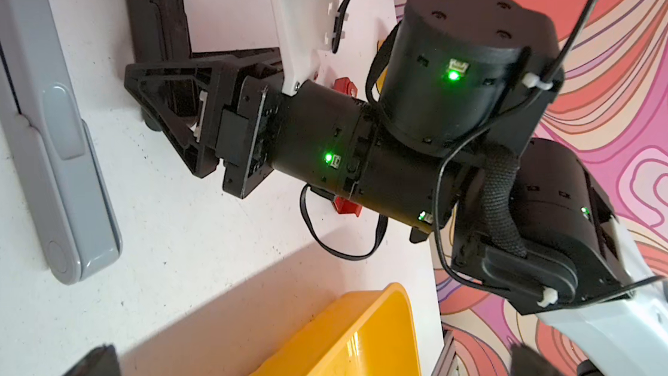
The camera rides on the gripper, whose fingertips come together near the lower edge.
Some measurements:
What is the Euclidean distance from the gripper fingertips to the grey stapler at x=14, y=27 in millimetres? Use a full sentence. Right now, the grey stapler at x=14, y=27 is 191 mm from the gripper tips.
